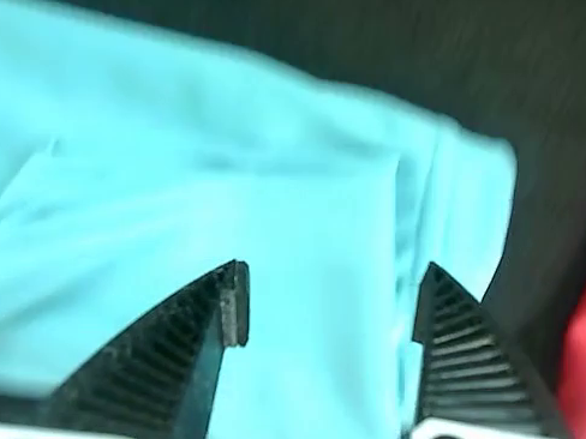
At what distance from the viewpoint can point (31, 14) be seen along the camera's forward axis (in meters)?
0.163

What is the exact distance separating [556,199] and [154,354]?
5.85 inches

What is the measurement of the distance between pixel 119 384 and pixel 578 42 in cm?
17.1

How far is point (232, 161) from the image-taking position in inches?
6.67

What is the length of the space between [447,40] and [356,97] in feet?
0.110

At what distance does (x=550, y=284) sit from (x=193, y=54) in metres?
0.144

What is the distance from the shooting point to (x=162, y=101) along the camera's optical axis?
0.548 feet

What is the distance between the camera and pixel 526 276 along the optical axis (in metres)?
0.194

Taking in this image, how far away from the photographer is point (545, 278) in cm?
19.5

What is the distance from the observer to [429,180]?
0.182 m

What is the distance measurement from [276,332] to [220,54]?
0.092 meters

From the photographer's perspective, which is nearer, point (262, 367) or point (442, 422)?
point (442, 422)

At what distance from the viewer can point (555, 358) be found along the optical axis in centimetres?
20.2

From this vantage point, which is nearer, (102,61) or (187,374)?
(187,374)

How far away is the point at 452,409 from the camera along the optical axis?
0.288 feet

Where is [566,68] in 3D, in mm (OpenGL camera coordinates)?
(88, 49, -180)

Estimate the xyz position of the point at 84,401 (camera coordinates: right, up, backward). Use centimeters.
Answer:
(-3.3, -2.9, -8.6)

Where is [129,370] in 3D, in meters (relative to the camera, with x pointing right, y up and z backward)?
(-0.028, -0.026, -0.094)

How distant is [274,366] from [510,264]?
8.8 cm

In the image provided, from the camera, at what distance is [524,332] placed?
0.199 meters

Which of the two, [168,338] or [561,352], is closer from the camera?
[168,338]
